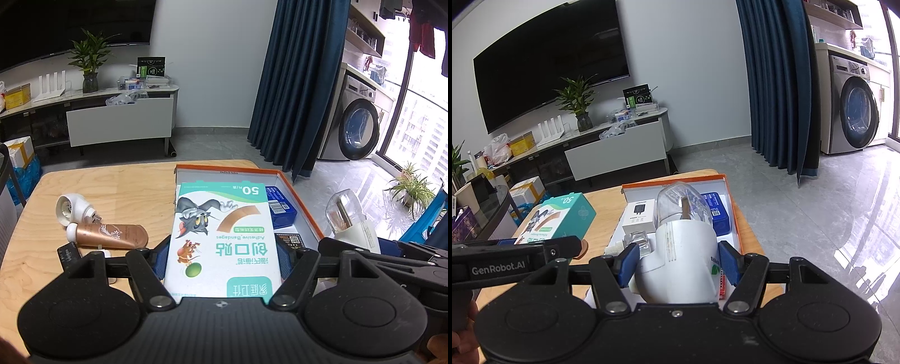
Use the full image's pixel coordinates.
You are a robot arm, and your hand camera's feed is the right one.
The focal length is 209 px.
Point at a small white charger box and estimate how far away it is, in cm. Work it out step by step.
Pixel: (640, 215)
Opposite edges: (622, 219), (653, 215)
Span in pixels = √((653 − 622)² + (219 − 215)²) = 31 px
Actual span ≈ 5.9 cm
Distance from the camera = focal length × actual span ÷ span in pixels = 209 × 5.9 ÷ 31 = 39.8 cm
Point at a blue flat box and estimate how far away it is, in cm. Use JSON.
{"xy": [718, 213], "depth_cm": 33.7}
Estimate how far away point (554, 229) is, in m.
0.152
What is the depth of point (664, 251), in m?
0.113
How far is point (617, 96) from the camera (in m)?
1.421
